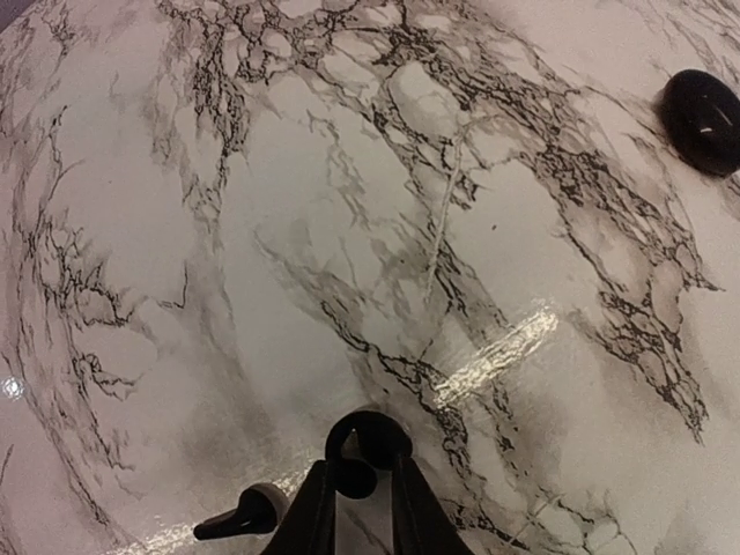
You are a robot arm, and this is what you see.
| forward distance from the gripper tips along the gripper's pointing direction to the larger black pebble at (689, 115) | 6.7 centimeters |
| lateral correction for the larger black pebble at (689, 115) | right by 13.2 centimeters |
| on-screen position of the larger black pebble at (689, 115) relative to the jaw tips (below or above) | above |
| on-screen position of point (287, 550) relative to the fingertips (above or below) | below |
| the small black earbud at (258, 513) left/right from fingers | left by 3.2 centimeters |
